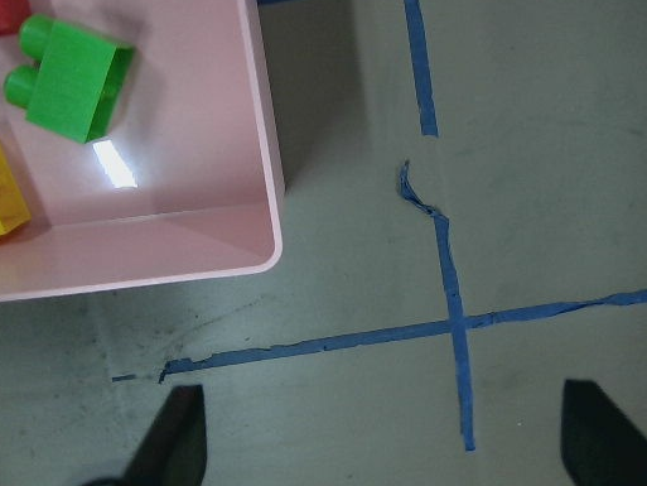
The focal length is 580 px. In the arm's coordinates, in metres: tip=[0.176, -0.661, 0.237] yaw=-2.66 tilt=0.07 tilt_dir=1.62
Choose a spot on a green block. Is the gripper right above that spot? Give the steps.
Green block: at (76, 81)
Spot straight below the gripper: (366, 216)
Error right in the picture ≈ -0.170 m
Error up in the picture ≈ 0.092 m
Picture right, in the arm's axes = (cos(yaw), sin(yaw)) = (cos(-2.66), sin(-2.66)) = (-0.886, -0.463)
Picture up, in the arm's axes = (-sin(yaw), cos(yaw)) = (0.463, -0.886)
Move = error right × picture right + error up × picture up = -0.170 × (-0.886, -0.463) + 0.092 × (0.463, -0.886) = (0.193, -0.003) m
Target = tip + move = (0.176, -0.661) + (0.193, -0.003) = (0.369, -0.664) m
Distance to move = √(0.193² + (-0.003)²) = 0.193 m
Lined up (within 0.02 m)? 0.193 ≥ 0.02, so no
